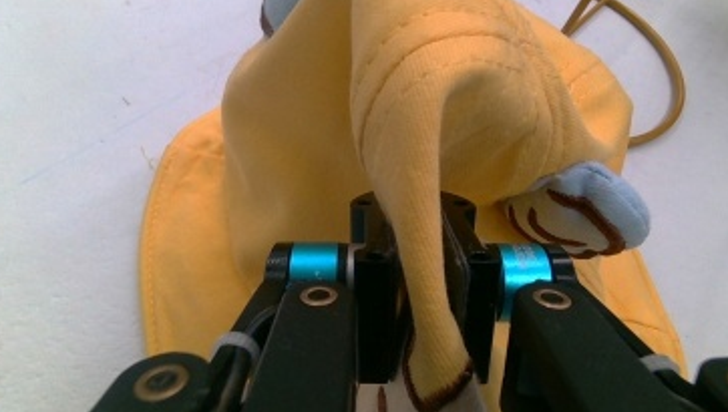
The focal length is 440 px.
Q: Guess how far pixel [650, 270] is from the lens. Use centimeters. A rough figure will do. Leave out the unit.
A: 20
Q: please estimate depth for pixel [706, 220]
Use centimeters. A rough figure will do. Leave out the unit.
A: 22
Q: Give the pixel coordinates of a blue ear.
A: [584, 208]
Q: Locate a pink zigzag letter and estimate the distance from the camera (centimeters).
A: Pink zigzag letter not found.
